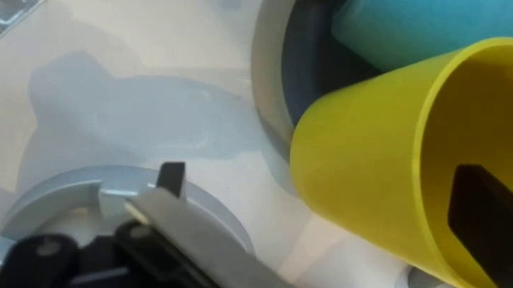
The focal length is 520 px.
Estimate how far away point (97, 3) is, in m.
0.192
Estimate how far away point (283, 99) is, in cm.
21.0
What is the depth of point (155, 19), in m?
0.195
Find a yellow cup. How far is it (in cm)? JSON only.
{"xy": [480, 106], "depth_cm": 18.8}
